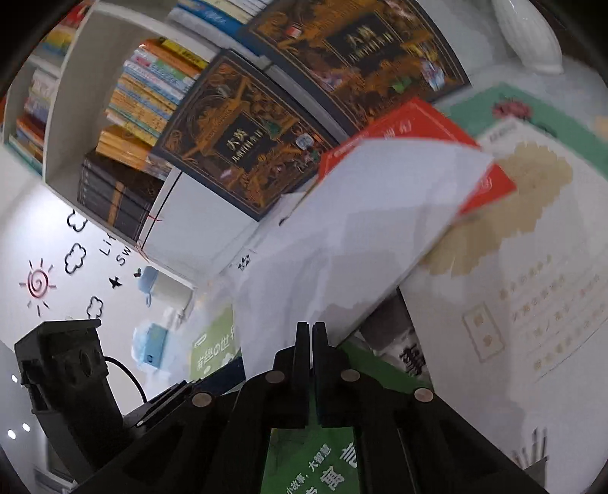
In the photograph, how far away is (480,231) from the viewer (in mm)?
102

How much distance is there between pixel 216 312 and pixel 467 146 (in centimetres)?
37.7

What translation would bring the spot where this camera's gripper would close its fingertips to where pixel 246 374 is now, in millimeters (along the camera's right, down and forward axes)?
(-46, 44, 33)

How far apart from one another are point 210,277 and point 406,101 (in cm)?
48.1

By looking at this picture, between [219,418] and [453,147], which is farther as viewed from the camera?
[453,147]

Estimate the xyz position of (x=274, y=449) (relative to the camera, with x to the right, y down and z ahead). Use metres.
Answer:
(-0.022, 0.124, 0.124)

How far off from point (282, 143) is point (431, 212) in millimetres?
258

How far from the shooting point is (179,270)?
553mm

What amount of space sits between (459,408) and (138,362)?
2.326 feet

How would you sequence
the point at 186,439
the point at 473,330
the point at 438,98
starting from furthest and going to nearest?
the point at 438,98, the point at 473,330, the point at 186,439

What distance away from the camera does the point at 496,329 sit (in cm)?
7.5

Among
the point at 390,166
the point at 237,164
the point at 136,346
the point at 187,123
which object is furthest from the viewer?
the point at 136,346

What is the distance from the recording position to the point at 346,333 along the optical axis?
5.15 inches

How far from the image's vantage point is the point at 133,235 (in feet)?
1.579

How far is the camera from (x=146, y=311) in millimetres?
1369

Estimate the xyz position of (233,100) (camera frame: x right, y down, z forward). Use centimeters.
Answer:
(-9.8, -22.4, 24.3)

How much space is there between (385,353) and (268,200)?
326 mm

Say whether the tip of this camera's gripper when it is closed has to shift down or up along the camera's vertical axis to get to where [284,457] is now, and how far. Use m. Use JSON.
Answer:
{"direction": "down", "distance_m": 0.087}

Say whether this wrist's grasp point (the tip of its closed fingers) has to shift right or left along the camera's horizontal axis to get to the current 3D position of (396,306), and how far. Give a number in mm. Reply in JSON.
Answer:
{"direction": "right", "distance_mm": 51}

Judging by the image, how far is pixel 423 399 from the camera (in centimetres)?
6.1

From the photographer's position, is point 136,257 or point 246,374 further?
point 136,257

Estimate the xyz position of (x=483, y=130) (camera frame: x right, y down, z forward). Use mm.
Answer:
(153, -120, 131)

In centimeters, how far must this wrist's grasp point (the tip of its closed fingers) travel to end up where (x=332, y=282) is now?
3.5

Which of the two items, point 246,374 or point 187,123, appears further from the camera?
point 187,123

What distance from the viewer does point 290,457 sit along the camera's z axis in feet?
0.372

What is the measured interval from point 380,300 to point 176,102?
0.440 metres

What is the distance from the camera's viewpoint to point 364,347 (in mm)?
129
